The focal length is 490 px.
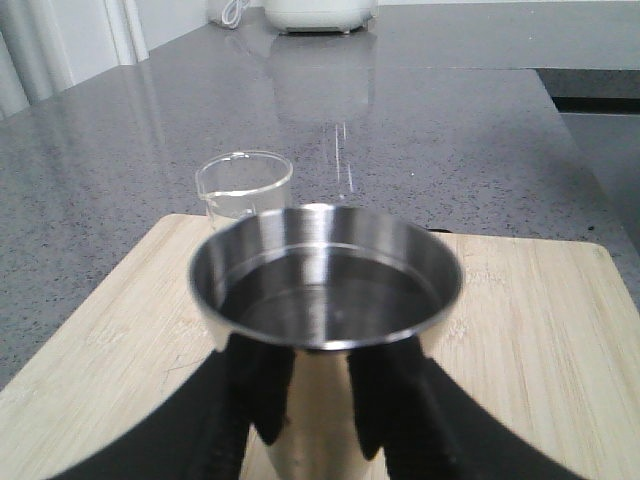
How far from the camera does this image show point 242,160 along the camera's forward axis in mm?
273

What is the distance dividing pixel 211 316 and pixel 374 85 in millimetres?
605

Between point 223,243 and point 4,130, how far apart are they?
0.577 m

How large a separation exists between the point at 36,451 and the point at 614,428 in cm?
21.9

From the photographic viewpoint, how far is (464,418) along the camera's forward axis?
78 mm

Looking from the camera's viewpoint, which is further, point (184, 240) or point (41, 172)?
point (41, 172)

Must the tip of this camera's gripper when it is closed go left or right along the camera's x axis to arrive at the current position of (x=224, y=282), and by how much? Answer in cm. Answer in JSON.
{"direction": "left", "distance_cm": 1.9}

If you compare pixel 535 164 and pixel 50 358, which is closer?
pixel 50 358

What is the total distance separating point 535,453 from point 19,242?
375mm

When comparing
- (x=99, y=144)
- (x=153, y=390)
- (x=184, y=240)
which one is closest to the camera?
(x=153, y=390)

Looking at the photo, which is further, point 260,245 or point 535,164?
point 535,164

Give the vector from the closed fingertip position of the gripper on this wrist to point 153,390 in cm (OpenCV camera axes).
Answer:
(-7.1, 4.0, 9.7)

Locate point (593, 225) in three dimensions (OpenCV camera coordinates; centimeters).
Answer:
(18.5, 0.4, 33.8)

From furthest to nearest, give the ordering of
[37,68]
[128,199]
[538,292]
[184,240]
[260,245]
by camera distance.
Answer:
1. [37,68]
2. [128,199]
3. [184,240]
4. [538,292]
5. [260,245]

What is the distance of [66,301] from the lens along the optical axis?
295 millimetres

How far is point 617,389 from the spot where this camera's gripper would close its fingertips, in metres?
0.151

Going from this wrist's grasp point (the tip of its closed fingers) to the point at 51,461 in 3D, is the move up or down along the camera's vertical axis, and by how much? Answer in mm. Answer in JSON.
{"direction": "down", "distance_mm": 57}

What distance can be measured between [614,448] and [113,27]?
0.825 metres

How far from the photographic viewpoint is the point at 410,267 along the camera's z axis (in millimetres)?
98

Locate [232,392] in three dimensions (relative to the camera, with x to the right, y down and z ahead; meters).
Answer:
(-0.015, 0.030, 0.087)

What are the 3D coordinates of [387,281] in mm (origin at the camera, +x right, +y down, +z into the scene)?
(14, 13, 102)

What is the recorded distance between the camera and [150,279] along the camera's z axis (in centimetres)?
28.0

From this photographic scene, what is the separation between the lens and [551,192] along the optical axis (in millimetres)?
380

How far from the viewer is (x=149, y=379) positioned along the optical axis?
0.219 m

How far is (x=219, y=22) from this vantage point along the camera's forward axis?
1.037m

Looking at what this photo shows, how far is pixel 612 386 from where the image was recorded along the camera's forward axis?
0.663 ft

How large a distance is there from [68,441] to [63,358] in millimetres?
48
